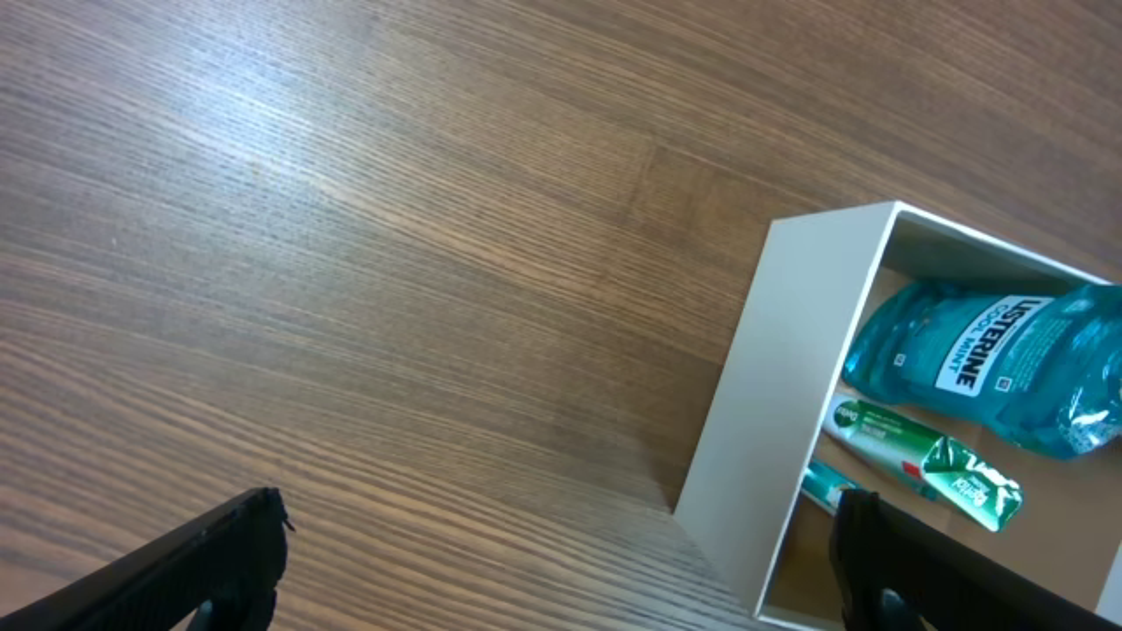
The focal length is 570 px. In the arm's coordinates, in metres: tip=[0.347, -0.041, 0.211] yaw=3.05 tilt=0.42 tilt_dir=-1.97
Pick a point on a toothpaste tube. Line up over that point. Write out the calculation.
Toothpaste tube: pixel (937, 465)
Where the gripper would land: (504, 355)
Error right in the picture: about 0.191 m
Error up in the picture: about -0.041 m
Picture right, in the arm's axes = (cos(yaw), sin(yaw)) = (cos(3.05), sin(3.05)) = (-0.996, 0.091)
Picture up, in the arm's axes = (-sin(yaw), cos(yaw)) = (-0.091, -0.996)
Move = error right * picture right + error up * picture up = 0.191 * (-0.996, 0.091) + (-0.041) * (-0.091, -0.996) = (-0.187, 0.058) m
New position = tip + move = (0.347, -0.041) + (-0.187, 0.058) = (0.160, 0.017) m
Length of the move = sqrt((-0.187)^2 + 0.058^2) = 0.196 m
Already lined up (within 0.02 m)? 0.196 >= 0.02, so no
